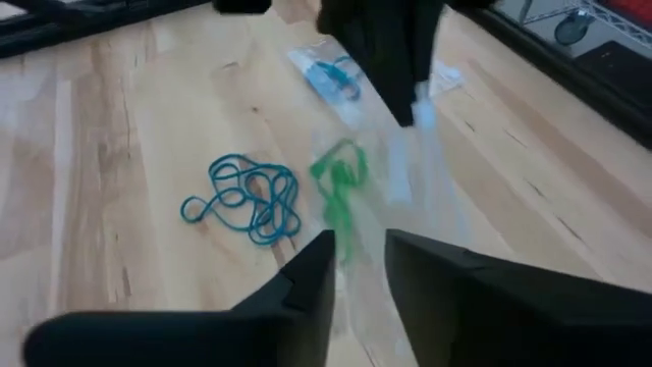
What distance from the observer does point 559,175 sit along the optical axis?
299 millimetres

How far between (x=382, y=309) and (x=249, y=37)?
0.390m

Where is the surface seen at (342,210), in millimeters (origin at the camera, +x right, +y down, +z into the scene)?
(13, 22, 290)

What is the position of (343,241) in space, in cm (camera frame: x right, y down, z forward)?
(1.3, 4.6, 27.4)

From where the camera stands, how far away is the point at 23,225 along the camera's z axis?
11.83 inches

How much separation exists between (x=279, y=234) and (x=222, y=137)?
5.33 inches

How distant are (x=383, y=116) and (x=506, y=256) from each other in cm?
17.9

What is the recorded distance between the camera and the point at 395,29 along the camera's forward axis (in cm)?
15.9

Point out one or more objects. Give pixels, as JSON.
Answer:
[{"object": "rubber bands", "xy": [248, 199]}]

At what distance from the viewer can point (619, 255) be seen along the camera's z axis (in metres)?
0.254

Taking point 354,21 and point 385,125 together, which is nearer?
point 354,21

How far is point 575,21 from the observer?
1414 mm

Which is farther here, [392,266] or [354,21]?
[354,21]

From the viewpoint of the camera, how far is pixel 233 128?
0.354 m

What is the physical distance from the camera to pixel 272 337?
35 mm

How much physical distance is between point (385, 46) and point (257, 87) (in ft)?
0.858

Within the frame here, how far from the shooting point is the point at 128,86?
407 millimetres
